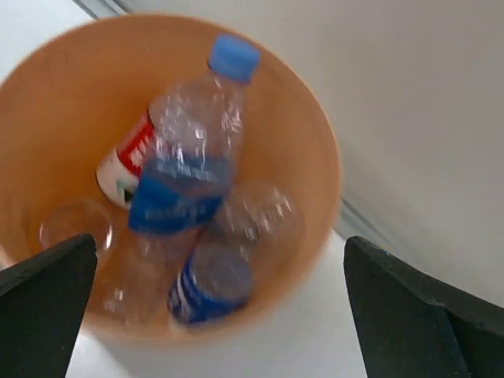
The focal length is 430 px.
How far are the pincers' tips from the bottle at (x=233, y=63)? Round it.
16 centimeters
